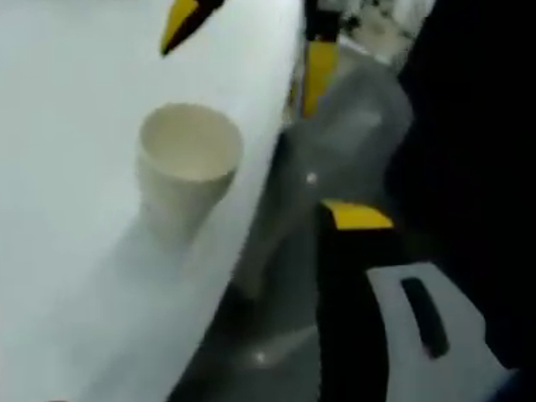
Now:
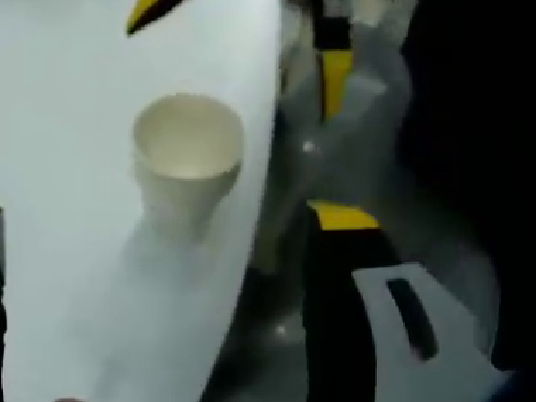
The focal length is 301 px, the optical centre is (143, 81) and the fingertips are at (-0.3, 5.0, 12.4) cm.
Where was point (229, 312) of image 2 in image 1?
[207, 319]
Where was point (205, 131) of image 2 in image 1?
[205, 136]
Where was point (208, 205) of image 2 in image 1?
[200, 210]
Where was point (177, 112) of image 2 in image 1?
[181, 116]
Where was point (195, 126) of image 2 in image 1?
[196, 130]
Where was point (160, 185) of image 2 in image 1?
[157, 183]
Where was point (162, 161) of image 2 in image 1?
[162, 163]
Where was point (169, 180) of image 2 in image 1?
[166, 179]
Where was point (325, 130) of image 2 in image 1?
[321, 160]
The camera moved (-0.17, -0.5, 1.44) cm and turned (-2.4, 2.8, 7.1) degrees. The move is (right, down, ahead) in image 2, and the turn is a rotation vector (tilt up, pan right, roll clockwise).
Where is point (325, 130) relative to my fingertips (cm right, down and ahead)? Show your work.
Same point in image 1: (321, 160)
Lens distortion: too large to triangulate
Estimated depth ≈ 28.6 cm
Right of the camera ≈ 20.1 cm
Down from the camera ≈ 5.4 cm
Offset = (right, down, depth) - fingertips = (20.1, 5.4, 28.6) - (-0.3, 5.0, 12.4) = (20.4, 0.4, 16.2) cm
Would the fingertips close on that exact spot? no
